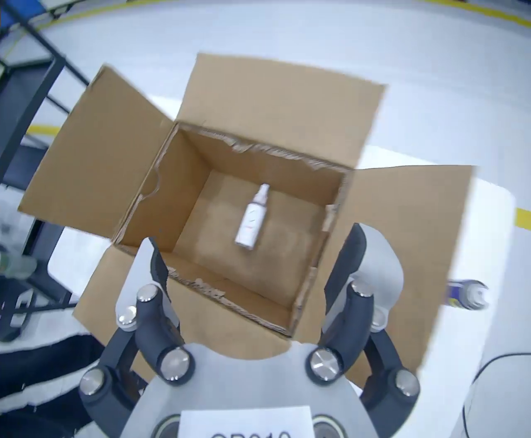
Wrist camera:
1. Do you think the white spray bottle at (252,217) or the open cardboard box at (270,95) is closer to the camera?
the open cardboard box
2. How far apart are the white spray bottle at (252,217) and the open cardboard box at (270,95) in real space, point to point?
22.0cm
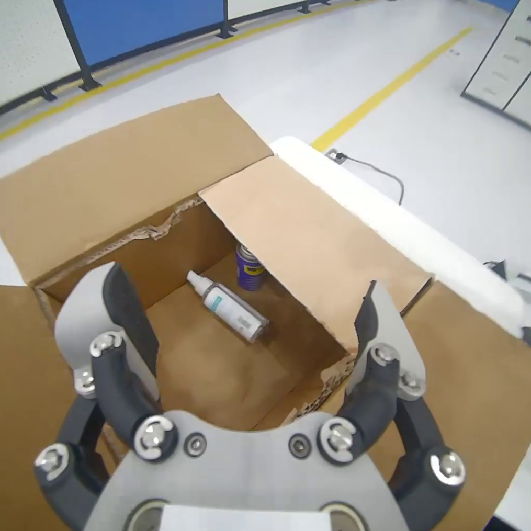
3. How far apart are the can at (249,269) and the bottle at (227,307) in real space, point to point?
6.2cm
